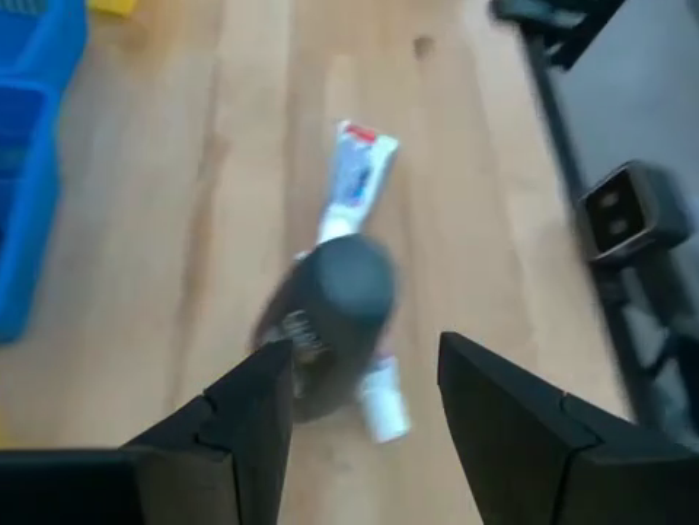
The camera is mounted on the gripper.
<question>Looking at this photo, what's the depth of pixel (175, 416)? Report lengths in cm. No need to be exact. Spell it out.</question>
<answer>seven centimetres</answer>
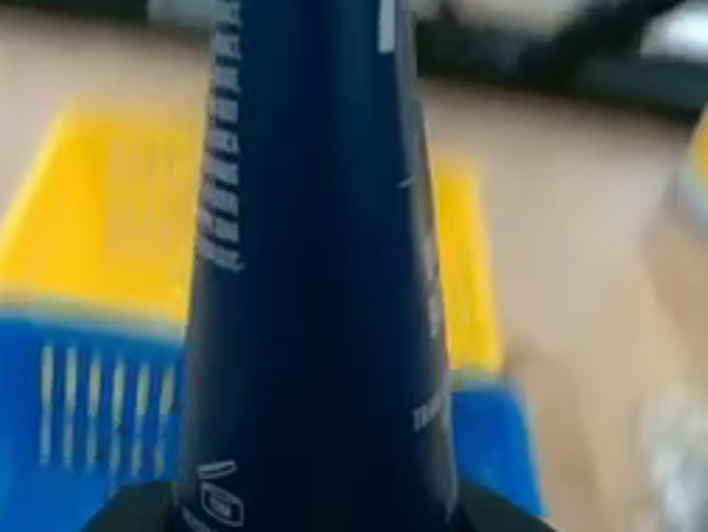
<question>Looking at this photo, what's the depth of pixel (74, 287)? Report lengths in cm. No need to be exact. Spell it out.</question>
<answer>thirty-three centimetres</answer>
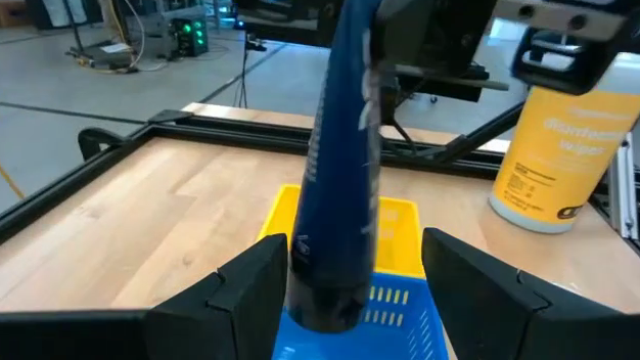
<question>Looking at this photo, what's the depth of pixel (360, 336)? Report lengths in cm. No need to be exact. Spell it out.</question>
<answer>twenty-nine centimetres</answer>
